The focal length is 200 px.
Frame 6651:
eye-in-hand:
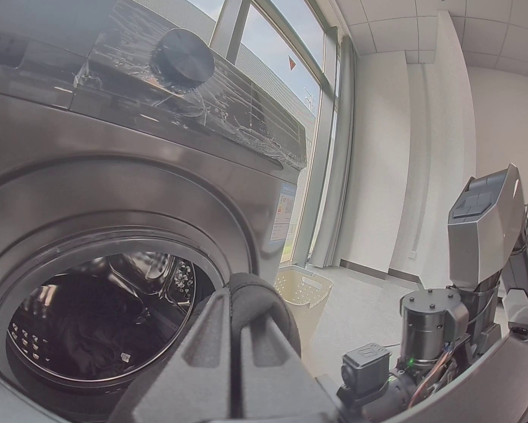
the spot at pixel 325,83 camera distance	192.1 centimetres
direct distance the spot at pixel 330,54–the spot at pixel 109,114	266.5 centimetres
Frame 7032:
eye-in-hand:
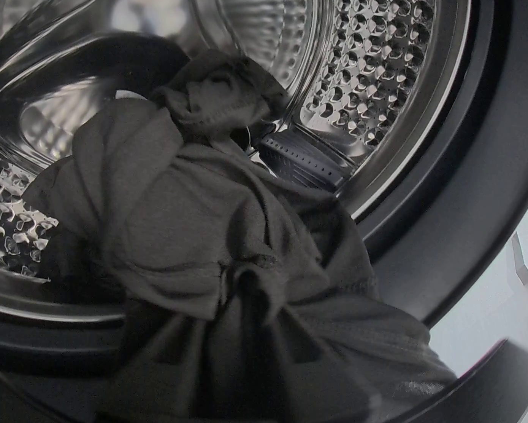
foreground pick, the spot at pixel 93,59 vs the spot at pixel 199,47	The spot at pixel 93,59
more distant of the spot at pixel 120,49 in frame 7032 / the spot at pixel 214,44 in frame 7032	The spot at pixel 214,44 in frame 7032
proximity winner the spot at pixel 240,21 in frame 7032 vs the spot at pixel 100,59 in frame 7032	The spot at pixel 100,59 in frame 7032
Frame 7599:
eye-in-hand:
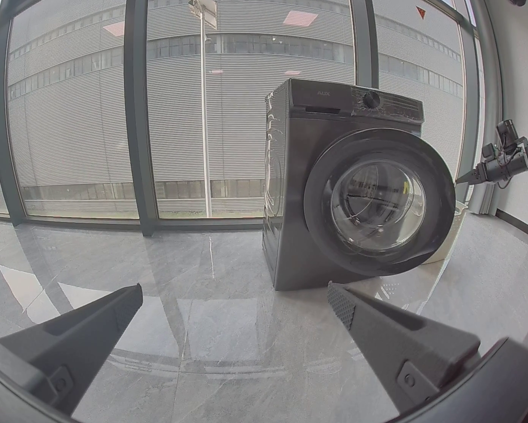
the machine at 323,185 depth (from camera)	64.8 centimetres
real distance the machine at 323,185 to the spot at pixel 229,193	80.3 centimetres
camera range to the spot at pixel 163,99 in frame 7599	99.6 centimetres
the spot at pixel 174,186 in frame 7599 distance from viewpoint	124.0 centimetres
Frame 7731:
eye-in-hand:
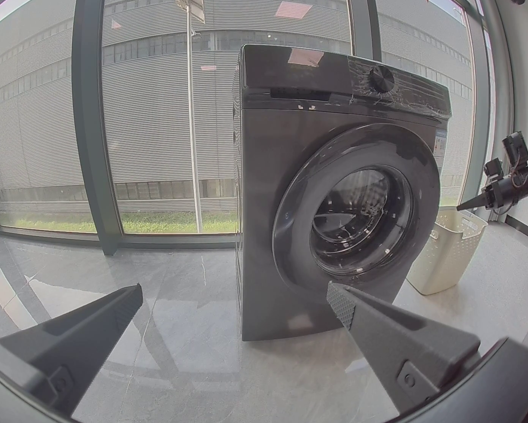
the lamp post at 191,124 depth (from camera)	88.6 centimetres
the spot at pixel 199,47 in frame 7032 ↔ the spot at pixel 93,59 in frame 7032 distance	12.0 centimetres
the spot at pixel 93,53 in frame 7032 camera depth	11.2 centimetres
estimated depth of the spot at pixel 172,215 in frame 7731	107.6 centimetres
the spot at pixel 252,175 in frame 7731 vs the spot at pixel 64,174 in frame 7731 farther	The spot at pixel 64,174 in frame 7731
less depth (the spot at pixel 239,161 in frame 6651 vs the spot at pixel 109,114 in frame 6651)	The spot at pixel 109,114 in frame 6651
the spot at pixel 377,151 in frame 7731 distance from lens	41.5 centimetres
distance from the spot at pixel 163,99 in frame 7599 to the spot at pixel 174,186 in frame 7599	58.4 centimetres
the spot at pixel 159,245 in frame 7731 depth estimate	105.0 centimetres
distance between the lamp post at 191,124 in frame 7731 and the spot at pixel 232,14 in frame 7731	61.5 centimetres
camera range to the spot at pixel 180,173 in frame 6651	18.1 centimetres
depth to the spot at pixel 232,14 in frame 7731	67.9 centimetres
